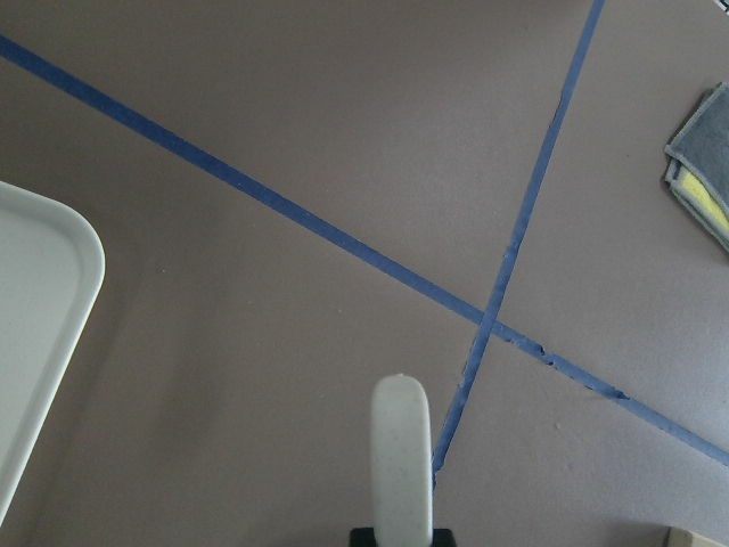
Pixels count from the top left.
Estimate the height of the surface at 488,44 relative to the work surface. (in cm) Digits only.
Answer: 0.0
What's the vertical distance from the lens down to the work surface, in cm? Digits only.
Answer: 30.0
